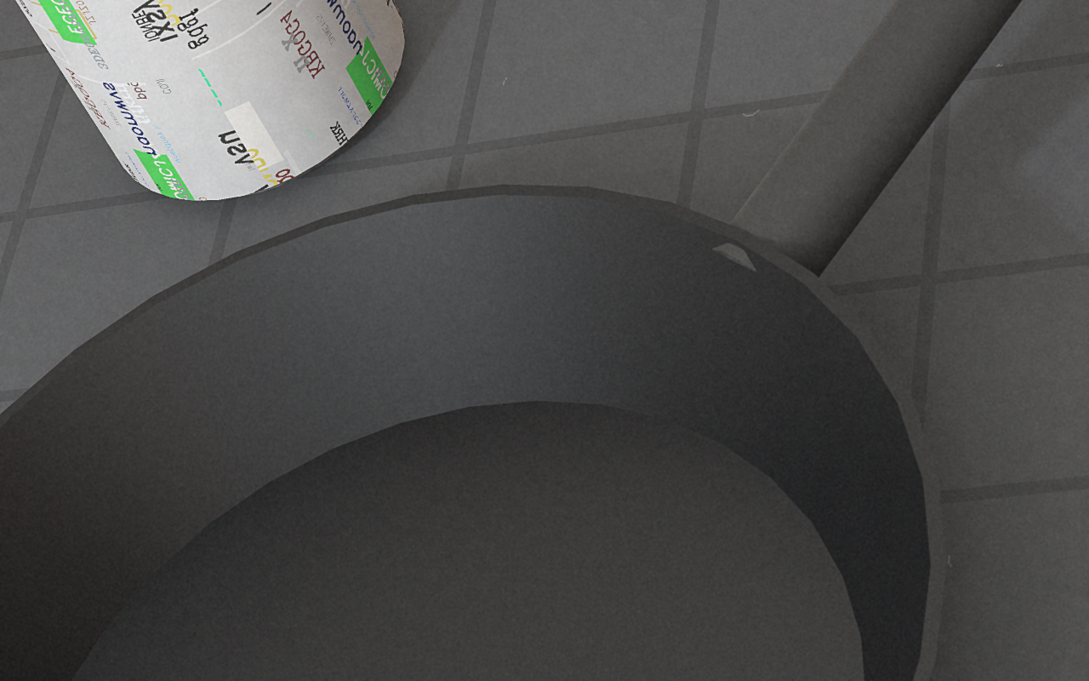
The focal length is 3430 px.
How far away does the point at 1055,655 sit from the point where this was shot?
(a) 66.4 centimeters (b) 100.4 centimeters
(a)
Can you estimate how far the point at 1055,655 is from the point at 621,294?
(a) 19.1 centimeters (b) 12.6 centimeters
(b)
Tell me the distance between the point at 66,361 and the point at 406,282.
(a) 14.2 centimeters (b) 4.1 centimeters (c) 26.6 centimeters (d) 7.6 centimeters
(d)
Distance from the point at 525,645 to the point at 242,311?
(a) 2.3 centimeters (b) 10.4 centimeters (c) 4.9 centimeters
(b)
